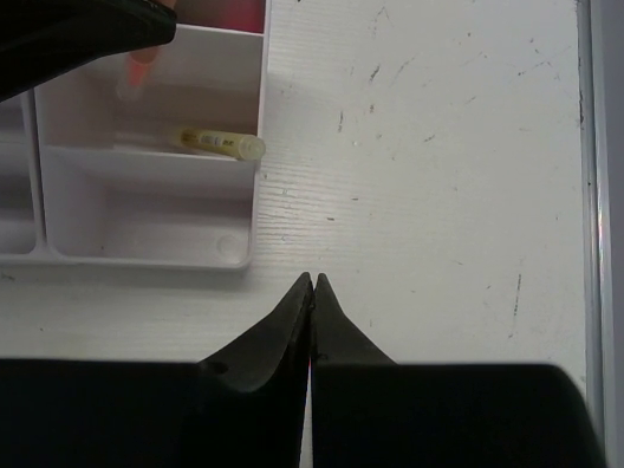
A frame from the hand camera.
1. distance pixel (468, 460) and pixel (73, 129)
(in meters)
Estimated: 0.251 meters.
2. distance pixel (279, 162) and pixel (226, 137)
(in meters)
Estimated: 0.098 meters.
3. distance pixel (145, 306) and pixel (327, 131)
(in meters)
Estimated: 0.163 meters.
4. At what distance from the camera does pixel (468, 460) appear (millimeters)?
Looks like 29 millimeters.
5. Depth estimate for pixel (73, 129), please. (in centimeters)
I'd say 23.5 centimeters.
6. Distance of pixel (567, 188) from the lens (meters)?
Roughly 0.336 meters.
